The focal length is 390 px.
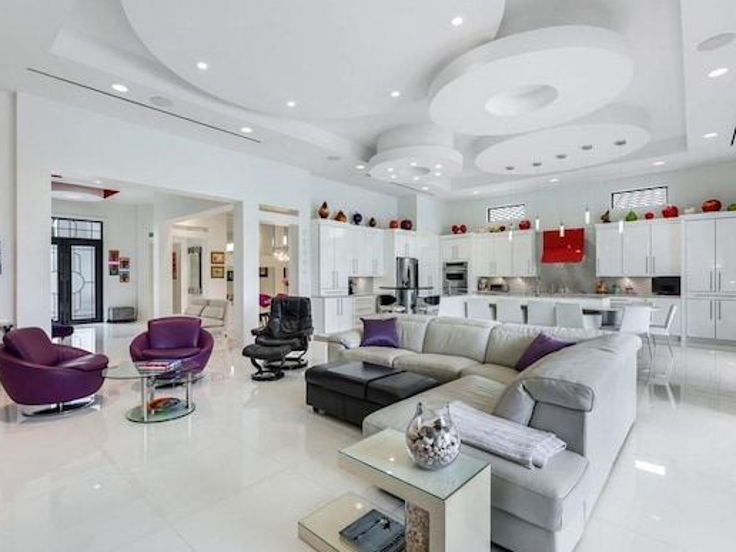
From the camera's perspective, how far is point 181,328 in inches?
199

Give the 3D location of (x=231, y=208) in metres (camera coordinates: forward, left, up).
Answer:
(7.57, 2.69, 1.31)

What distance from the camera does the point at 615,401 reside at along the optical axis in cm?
275

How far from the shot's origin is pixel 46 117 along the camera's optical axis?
4639 mm

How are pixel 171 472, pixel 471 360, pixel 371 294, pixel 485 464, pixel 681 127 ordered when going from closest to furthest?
pixel 485 464 < pixel 171 472 < pixel 471 360 < pixel 681 127 < pixel 371 294

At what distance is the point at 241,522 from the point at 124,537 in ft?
1.97

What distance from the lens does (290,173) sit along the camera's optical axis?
7.61 meters

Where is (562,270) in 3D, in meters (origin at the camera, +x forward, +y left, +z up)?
(9.48, -4.52, 0.13)

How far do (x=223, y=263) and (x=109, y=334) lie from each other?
3.37 m

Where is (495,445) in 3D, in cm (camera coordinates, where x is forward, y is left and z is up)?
(204, -64, -87)

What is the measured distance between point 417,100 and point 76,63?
12.1ft

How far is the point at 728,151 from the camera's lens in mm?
6913

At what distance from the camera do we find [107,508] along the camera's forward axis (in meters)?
2.25

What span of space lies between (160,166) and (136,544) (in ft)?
17.0

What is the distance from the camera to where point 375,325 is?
490cm

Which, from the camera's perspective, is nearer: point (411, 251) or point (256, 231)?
point (256, 231)

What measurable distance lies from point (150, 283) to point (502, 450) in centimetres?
1109

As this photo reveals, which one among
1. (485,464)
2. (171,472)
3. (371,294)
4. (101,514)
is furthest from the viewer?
(371,294)

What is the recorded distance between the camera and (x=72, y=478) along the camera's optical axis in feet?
8.40

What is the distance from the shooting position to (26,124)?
4.49 metres

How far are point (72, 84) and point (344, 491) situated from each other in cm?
510

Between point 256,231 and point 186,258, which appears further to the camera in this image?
point 186,258

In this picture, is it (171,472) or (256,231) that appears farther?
(256,231)
